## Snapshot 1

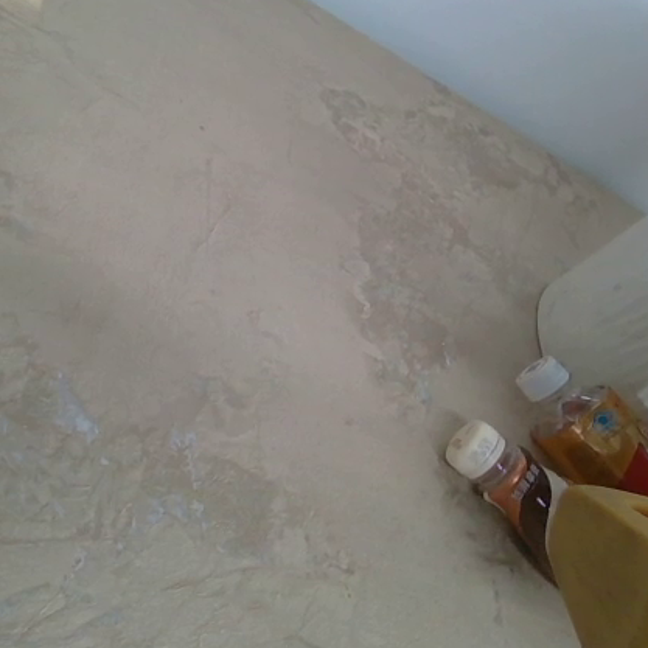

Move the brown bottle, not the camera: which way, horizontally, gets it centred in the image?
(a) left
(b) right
(a)
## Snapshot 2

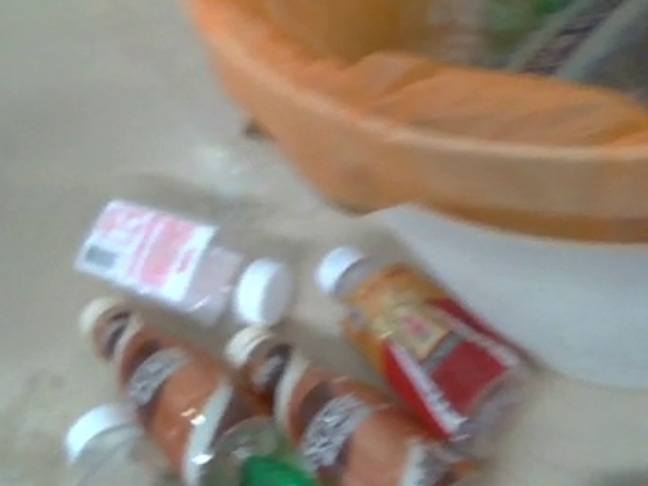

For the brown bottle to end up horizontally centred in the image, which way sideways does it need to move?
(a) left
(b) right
(b)
